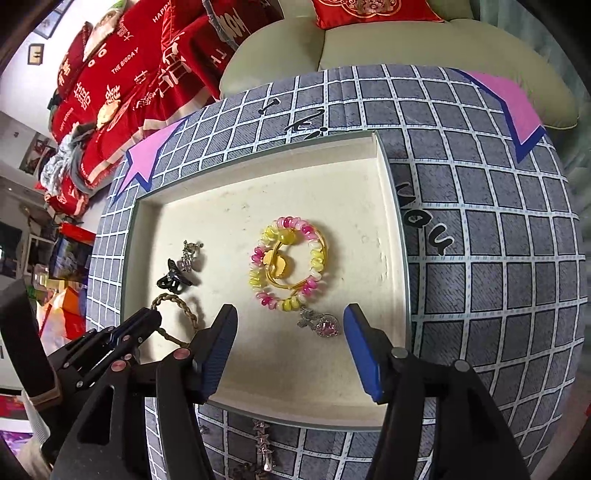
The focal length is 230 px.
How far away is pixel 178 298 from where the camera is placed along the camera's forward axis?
208 millimetres

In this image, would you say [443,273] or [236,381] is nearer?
[443,273]

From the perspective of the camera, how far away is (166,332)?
21.6cm

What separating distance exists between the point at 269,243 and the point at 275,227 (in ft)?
0.047

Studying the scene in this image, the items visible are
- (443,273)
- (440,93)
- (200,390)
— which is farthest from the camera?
(440,93)

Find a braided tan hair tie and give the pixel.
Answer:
[177, 301]

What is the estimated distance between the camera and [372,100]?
0.190 m

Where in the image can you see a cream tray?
(332, 174)

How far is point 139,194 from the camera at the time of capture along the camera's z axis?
0.305 m

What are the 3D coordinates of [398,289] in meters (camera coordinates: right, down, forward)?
(0.074, 0.025, 0.141)

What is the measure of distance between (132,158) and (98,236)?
0.581 ft

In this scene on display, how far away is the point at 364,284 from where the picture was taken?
15.8cm

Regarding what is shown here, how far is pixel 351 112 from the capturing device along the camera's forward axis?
195 mm

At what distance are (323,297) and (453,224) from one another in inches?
4.65

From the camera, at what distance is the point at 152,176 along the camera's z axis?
300mm

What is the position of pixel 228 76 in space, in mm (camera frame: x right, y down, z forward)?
(-148, -424, 410)

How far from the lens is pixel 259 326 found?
179mm

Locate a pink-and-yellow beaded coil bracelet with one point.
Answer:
(288,262)

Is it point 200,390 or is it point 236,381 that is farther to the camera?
point 236,381

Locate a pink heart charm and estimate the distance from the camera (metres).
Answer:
(327, 326), 0.158 metres

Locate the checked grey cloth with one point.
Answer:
(499, 259)

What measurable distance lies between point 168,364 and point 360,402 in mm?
140
